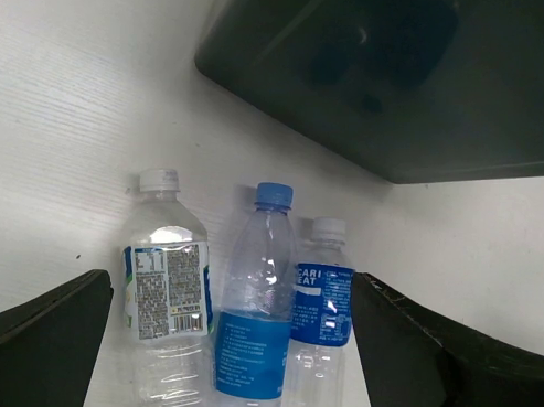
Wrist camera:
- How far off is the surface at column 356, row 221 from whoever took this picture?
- 0.469 m
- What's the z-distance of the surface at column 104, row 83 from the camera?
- 0.358 m
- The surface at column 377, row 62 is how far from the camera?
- 0.274 m
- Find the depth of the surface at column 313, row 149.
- 0.449 m
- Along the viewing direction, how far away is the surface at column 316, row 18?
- 0.255 m
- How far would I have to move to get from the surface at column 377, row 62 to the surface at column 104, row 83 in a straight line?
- 0.221 m
